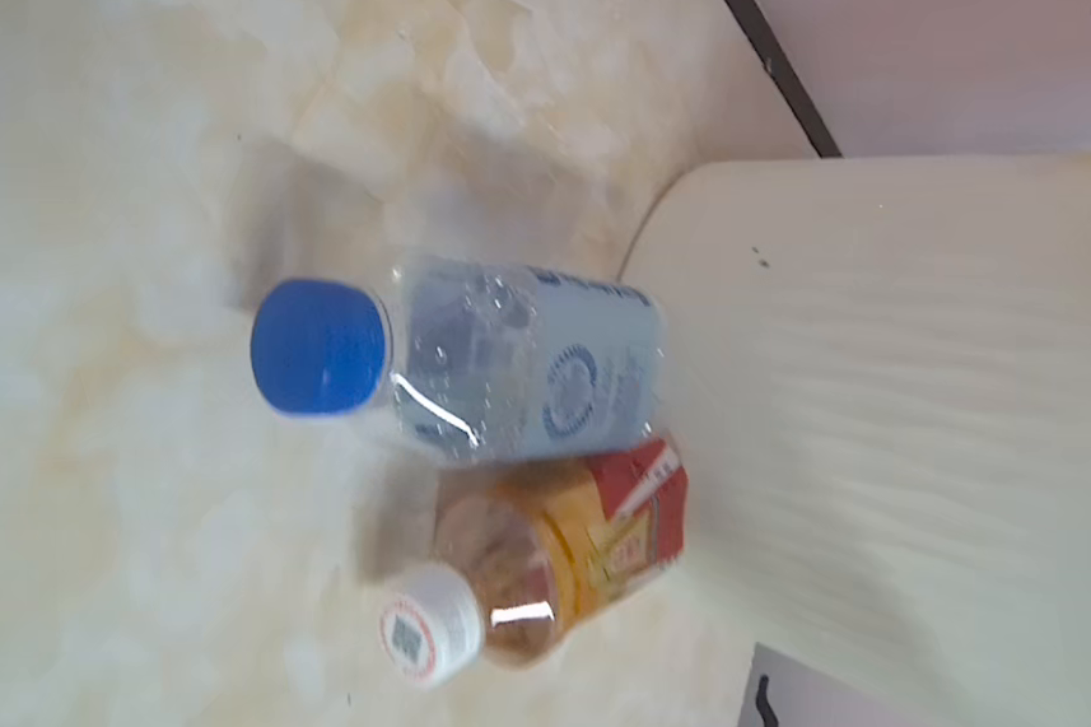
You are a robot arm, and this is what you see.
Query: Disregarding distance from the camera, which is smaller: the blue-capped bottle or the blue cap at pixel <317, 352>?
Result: blue cap
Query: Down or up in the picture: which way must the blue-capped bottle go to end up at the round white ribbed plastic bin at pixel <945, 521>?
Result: down
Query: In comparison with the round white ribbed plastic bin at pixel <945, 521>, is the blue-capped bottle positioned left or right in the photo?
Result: left
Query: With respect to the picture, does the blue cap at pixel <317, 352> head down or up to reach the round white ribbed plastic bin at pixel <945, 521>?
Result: down
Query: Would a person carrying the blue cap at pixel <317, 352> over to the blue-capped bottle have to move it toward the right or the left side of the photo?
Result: right
